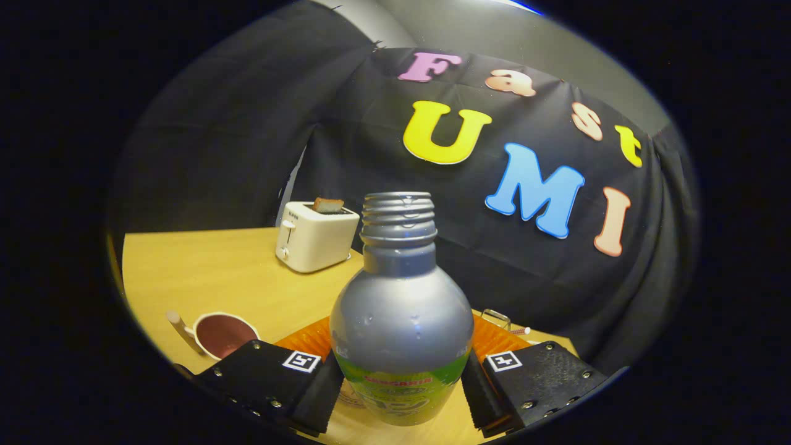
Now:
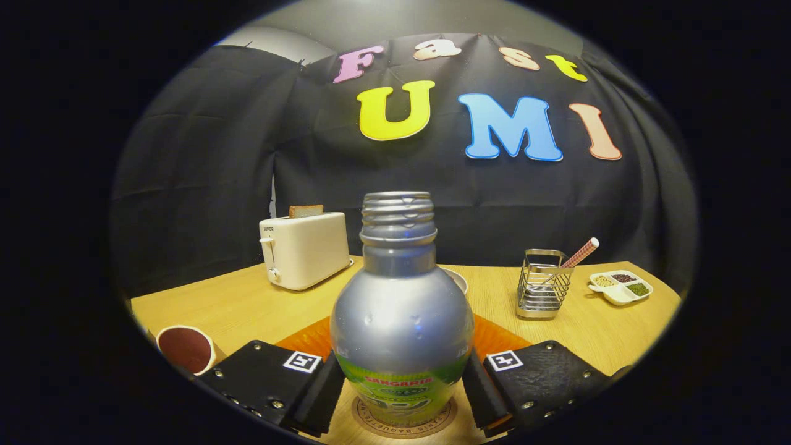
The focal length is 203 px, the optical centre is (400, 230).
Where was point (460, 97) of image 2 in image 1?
[507, 144]
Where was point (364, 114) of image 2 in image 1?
[412, 124]
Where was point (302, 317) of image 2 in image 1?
[298, 301]
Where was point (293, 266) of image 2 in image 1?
[303, 252]
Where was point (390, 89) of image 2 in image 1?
[448, 109]
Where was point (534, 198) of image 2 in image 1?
[520, 259]
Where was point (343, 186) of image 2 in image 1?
[367, 184]
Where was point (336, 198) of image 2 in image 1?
[357, 193]
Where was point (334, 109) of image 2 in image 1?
[387, 106]
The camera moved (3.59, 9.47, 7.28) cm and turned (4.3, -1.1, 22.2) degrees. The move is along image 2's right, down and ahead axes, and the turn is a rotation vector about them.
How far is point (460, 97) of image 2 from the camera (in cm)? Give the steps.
In image 1: (507, 144)
Lens distortion: too large to triangulate
Depth ≈ 50.1 cm
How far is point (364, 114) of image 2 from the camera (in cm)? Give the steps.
In image 1: (412, 124)
Lens distortion: too large to triangulate
Depth ≈ 62.1 cm
